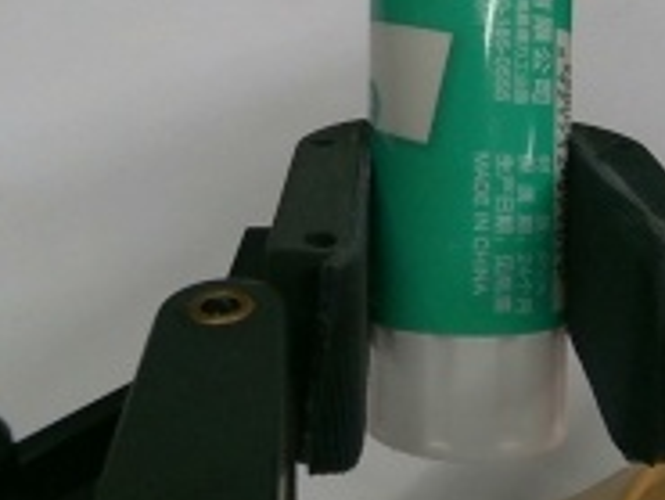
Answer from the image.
[request] i need the depth for the green-labelled glue stick at (472, 113)
[reply] Estimated at 7.9 cm.
[request] Checking: how far is pixel (62, 66) from my camera right now?
[reply] That's 27.6 cm.
[request] How far are pixel (26, 170) and the green-labelled glue stick at (472, 113) from each other?
[reply] Somewhere around 20.2 cm.
[request] how far away is pixel (659, 113) from the camera in this shot
[reply] 34.9 cm from the camera.
